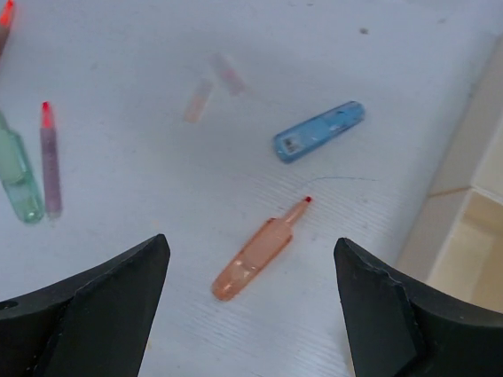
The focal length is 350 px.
The pink pen seen at (49, 148) lies roughly 0.26 m from the fingertips.
Measured from the camera, the green marker is 0.30 m away.
With respect to the fingers, the green marker is located on the left.
